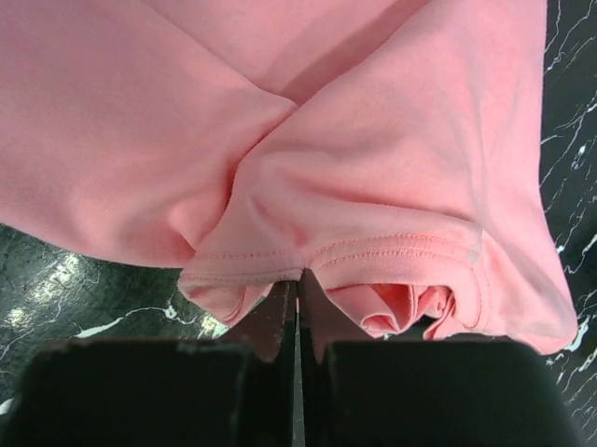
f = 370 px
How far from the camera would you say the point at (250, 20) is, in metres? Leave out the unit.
0.144
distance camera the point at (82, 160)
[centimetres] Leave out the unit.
12.0
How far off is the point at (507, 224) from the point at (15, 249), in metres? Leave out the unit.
0.248
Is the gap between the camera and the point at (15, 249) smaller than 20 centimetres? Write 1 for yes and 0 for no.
1
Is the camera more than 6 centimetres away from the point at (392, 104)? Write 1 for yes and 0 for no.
1
